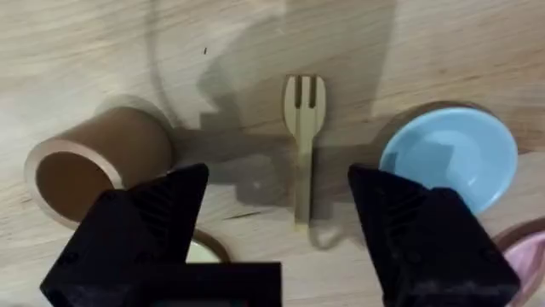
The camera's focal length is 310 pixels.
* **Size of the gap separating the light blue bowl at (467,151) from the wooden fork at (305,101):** 3.8 centimeters
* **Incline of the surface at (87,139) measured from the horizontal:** 83 degrees
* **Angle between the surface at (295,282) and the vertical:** 90 degrees
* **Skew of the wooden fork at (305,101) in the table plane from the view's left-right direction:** 87 degrees
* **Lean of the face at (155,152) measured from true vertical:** 2 degrees
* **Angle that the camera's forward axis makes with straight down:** 25 degrees
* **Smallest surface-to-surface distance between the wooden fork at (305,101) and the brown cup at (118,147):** 7.7 centimeters
